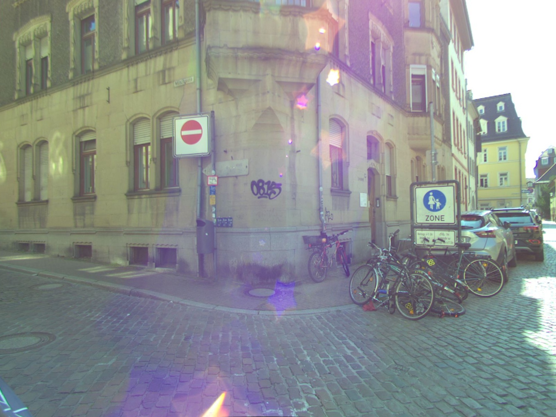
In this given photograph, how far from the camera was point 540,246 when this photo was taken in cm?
1039

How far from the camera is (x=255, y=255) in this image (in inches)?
277

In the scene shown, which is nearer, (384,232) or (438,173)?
(384,232)

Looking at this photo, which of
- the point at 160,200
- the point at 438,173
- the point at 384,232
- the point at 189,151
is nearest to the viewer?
the point at 189,151

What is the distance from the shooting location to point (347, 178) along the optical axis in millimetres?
9772

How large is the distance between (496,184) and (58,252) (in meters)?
43.9

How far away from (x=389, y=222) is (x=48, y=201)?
11215 mm

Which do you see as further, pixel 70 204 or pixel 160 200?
pixel 70 204

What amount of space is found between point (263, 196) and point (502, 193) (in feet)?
137

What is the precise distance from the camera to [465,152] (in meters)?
28.5

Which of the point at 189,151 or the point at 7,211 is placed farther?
the point at 7,211

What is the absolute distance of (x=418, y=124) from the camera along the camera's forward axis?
14.4 meters

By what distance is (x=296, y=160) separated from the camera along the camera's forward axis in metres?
7.63

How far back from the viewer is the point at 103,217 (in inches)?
368

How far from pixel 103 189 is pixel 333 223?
6.32 metres

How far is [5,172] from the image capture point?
12.1 m

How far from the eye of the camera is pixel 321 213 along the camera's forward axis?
826cm

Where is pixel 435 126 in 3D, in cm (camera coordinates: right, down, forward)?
(663, -336, 1478)

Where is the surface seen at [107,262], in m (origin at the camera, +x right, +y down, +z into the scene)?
(-4.59, 1.42, 9.21)

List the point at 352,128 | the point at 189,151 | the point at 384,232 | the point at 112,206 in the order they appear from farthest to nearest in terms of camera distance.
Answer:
the point at 384,232
the point at 352,128
the point at 112,206
the point at 189,151

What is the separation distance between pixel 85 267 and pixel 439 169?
1739cm

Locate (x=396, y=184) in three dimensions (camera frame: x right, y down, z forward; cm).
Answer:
(438, -88, 1296)

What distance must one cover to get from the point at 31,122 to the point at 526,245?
1601 cm
